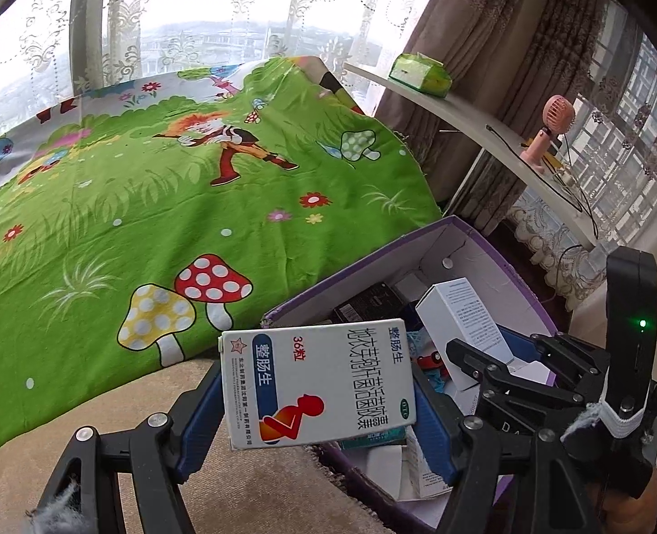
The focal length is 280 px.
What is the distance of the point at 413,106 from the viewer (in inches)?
34.46

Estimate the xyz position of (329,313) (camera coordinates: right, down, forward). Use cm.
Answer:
(0.1, 5.1, 30.0)

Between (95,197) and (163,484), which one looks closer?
(163,484)

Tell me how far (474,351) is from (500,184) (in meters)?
1.40

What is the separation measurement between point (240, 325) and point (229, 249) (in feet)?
0.24

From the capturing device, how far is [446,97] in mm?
630

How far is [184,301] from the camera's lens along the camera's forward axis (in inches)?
7.56

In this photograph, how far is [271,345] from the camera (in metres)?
0.09

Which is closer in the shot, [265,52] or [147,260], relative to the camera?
[147,260]

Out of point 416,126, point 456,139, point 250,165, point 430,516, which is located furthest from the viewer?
point 456,139

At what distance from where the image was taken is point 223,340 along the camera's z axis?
0.08 m

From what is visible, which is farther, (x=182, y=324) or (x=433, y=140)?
(x=433, y=140)

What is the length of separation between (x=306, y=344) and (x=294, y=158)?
1.061 feet

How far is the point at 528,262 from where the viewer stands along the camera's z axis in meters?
1.37

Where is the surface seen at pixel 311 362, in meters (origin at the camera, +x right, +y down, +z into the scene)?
(-0.005, 0.031, 0.087)

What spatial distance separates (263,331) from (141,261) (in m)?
0.18

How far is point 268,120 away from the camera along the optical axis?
39.6cm

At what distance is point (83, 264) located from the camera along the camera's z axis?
0.601 feet

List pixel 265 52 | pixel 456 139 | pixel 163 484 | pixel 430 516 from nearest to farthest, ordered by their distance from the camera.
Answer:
pixel 163 484
pixel 430 516
pixel 265 52
pixel 456 139

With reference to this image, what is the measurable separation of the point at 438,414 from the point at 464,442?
1.4cm

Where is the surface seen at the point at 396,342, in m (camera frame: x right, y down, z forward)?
(0.025, 0.027, 0.097)

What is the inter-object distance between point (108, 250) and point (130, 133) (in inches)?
11.76

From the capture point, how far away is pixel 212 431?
7.8 centimetres
